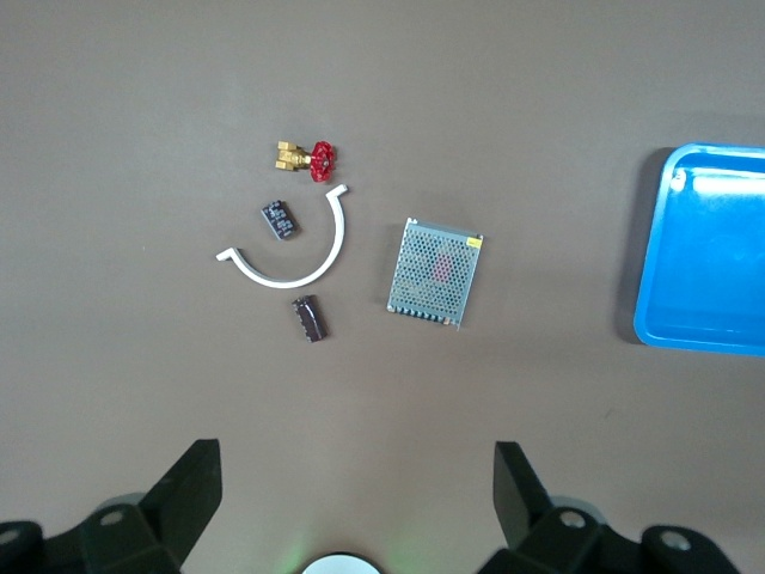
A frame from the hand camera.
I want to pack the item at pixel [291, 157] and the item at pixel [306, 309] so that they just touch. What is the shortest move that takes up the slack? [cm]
around 15.3 cm
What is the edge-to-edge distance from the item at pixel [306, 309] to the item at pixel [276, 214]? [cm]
around 8.4 cm
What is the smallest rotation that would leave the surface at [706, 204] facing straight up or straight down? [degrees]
around 0 degrees
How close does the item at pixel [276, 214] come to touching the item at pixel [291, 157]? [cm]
around 3.8 cm
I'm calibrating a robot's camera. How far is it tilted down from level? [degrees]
around 80 degrees
